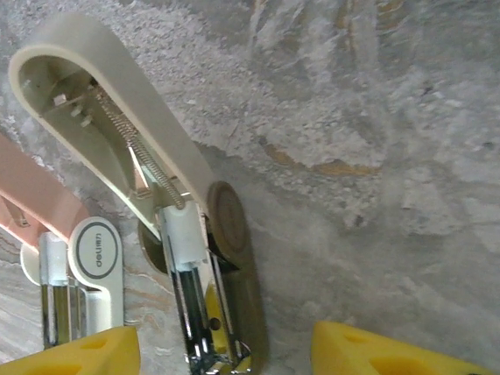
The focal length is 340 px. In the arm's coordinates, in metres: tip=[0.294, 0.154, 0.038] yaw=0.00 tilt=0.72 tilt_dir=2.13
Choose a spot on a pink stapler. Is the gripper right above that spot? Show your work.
Pink stapler: at (97, 263)
Going straight down, the gripper lands at: (238, 333)
Gap right in the picture ≈ -0.054 m
Gap up in the picture ≈ 0.022 m
Picture right, in the arm's axes = (cos(yaw), sin(yaw)) = (cos(0.00), sin(0.00)) = (1.000, 0.000)
Picture up, in the arm's axes = (-sin(yaw), cos(yaw)) = (0.000, 1.000)
Move = gap right × picture right + gap up × picture up = -0.054 × (1.000, 0.000) + 0.022 × (0.000, 1.000) = (-0.054, 0.022) m
New position = tip + move = (0.294, 0.154) + (-0.054, 0.022) = (0.240, 0.176) m
Length of the move = √((-0.054)² + 0.022²) = 0.058 m
Lined up (within 0.02 m)? 0.058 ≥ 0.02, so no
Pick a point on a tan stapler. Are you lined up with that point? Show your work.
Tan stapler: at (185, 254)
Going straight down, the gripper lands at: (238, 333)
Gap right in the picture ≈ -0.013 m
Gap up in the picture ≈ 0.024 m
Picture right, in the arm's axes = (cos(yaw), sin(yaw)) = (cos(0.00), sin(0.00)) = (1.000, 0.000)
Picture up, in the arm's axes = (-sin(yaw), cos(yaw)) = (0.000, 1.000)
Move = gap right × picture right + gap up × picture up = -0.013 × (1.000, 0.000) + 0.024 × (0.000, 1.000) = (-0.013, 0.024) m
New position = tip + move = (0.294, 0.154) + (-0.013, 0.024) = (0.281, 0.178) m
Length of the move = √((-0.013)² + 0.024²) = 0.027 m
Lined up (within 0.02 m)? 0.027 ≥ 0.02, so no
